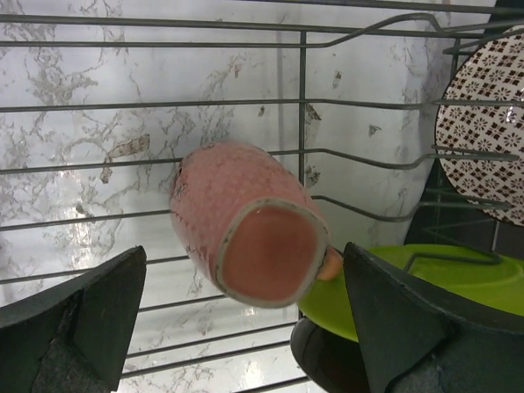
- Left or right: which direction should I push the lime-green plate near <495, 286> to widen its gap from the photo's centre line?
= right
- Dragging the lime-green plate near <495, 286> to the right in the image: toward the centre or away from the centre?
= away from the centre
